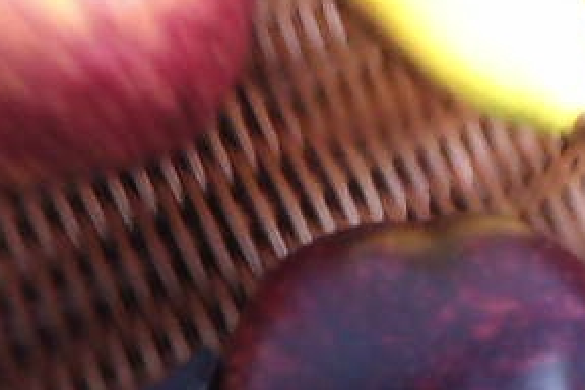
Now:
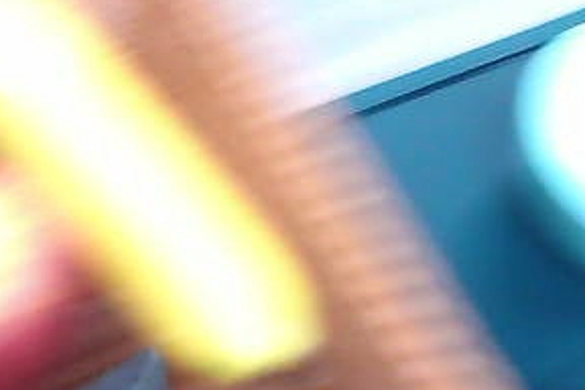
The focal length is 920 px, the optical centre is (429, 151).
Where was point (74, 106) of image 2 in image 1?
out of view
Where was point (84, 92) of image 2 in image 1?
out of view
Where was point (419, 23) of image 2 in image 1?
out of view
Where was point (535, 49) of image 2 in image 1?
out of view
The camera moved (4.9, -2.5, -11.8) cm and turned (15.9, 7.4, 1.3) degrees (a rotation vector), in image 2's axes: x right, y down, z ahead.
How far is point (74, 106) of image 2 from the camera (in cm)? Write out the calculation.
Same point in image 1: out of view, so can't triangulate
Estimated depth ≈ 30.0 cm
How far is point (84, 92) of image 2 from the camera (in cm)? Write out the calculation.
Same point in image 1: out of view, so can't triangulate
Estimated depth ≈ 30.5 cm
